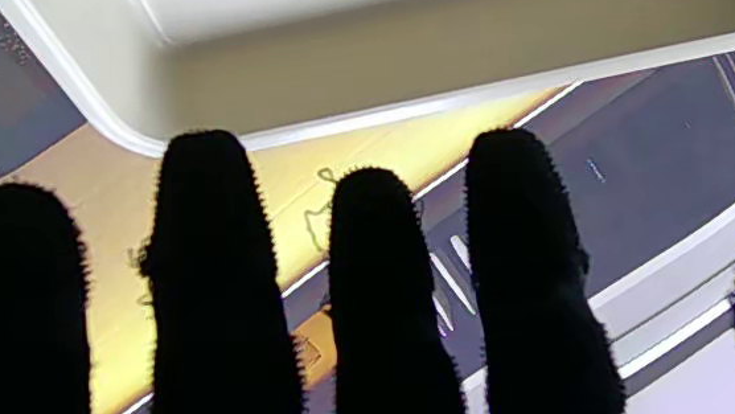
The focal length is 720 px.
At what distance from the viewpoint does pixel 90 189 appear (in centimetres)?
53.2

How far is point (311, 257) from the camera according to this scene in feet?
2.028

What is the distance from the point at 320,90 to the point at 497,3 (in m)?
0.093

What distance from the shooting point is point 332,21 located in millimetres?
341

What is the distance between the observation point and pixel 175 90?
13.20 inches

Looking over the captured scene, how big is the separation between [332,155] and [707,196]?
359 millimetres

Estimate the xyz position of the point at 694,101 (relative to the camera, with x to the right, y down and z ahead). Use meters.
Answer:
(0.297, -0.096, 0.628)

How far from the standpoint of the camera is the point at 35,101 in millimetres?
503

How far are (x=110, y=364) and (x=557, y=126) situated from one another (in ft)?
1.342

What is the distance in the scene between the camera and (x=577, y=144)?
61.5 cm

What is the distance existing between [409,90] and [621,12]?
0.105 meters

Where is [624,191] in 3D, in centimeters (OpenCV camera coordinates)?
(23.5, -1.5, 64.1)

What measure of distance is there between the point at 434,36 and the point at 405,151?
0.274 meters

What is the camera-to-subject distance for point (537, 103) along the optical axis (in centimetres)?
60.0

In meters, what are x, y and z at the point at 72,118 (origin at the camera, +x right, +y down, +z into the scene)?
(-0.202, -0.062, 0.513)

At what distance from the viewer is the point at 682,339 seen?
2.066 feet

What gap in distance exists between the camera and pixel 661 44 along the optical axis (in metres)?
0.311
